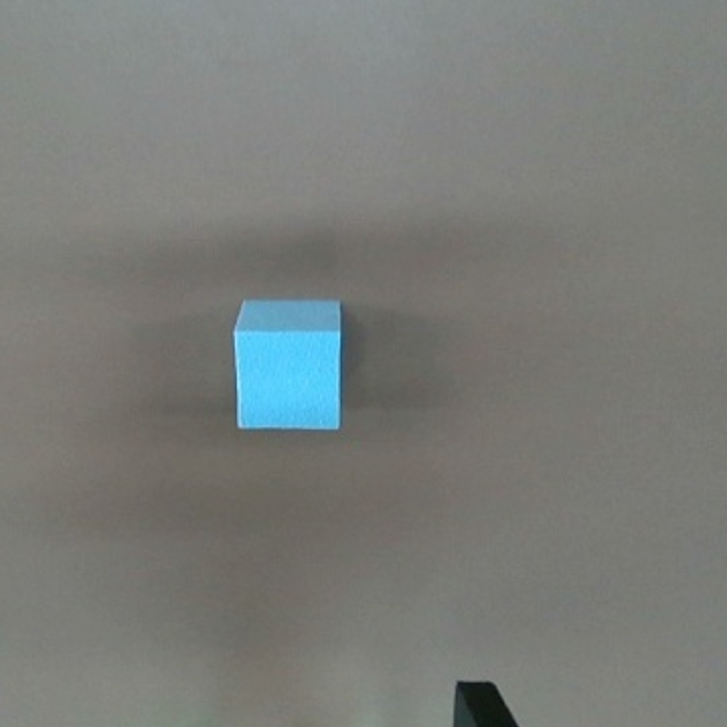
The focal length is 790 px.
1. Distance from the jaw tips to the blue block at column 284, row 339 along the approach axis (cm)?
28.1cm
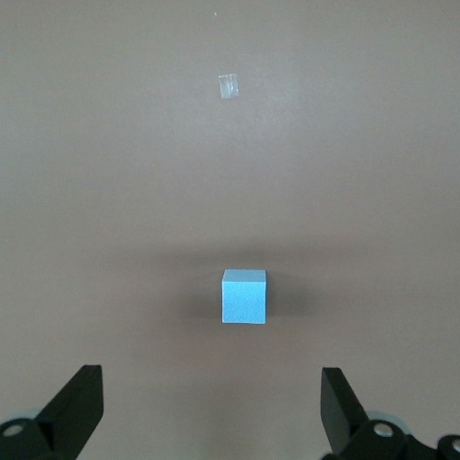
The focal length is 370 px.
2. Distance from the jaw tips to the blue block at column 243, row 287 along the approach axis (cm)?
34.0cm
